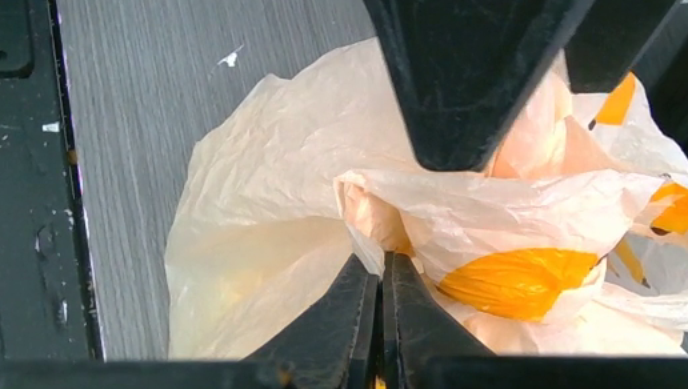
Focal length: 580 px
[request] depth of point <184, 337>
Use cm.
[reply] 30.0 centimeters
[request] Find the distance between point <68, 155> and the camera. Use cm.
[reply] 35.0 centimeters
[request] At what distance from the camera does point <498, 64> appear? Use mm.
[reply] 85 millimeters
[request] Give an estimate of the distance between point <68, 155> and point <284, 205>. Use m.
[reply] 0.212 meters
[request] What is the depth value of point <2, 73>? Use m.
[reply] 0.345 meters
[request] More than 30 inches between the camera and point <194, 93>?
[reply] No
